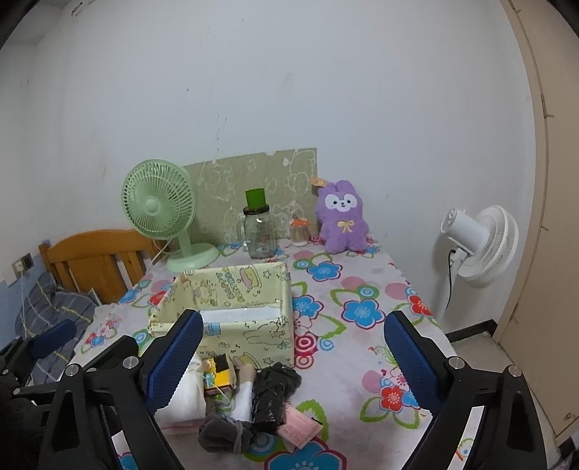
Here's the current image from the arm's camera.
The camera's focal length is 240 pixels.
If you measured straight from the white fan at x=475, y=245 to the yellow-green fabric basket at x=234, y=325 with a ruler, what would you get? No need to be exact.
Approx. 0.73 m.
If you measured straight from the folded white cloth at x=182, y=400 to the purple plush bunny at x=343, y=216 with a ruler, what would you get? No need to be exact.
Approx. 0.56 m.
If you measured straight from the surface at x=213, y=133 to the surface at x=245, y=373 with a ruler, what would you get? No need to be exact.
Approx. 0.67 m.
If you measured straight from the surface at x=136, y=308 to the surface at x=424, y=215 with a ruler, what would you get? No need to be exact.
Approx. 0.93 m.
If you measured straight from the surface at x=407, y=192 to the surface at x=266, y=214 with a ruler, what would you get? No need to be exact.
Approx. 0.48 m.
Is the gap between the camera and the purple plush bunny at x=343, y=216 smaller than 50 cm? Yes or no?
No.
